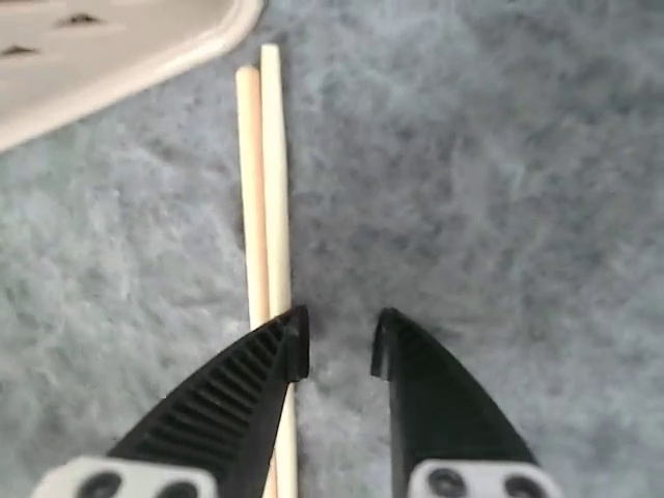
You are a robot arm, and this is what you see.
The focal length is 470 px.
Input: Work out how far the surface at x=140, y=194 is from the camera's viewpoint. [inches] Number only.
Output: 5.1
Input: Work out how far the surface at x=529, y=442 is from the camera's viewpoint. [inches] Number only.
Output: 4.7
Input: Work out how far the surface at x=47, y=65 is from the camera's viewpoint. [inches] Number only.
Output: 4.0
